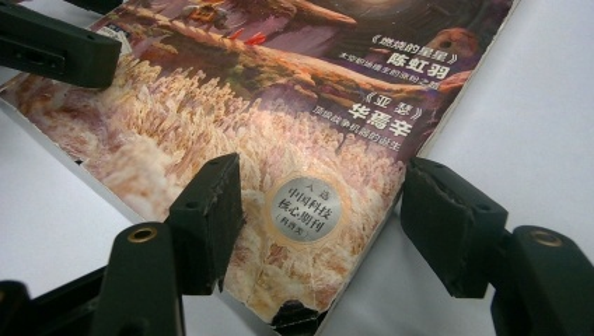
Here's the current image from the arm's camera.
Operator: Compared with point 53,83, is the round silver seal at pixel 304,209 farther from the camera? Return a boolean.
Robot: False
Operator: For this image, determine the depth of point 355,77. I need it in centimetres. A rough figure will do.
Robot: 12 cm
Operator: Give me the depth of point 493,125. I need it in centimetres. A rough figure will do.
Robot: 12 cm
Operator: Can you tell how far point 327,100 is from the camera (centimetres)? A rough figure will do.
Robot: 11 cm
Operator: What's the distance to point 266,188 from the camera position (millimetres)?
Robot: 95 mm
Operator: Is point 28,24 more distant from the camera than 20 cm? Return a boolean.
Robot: False
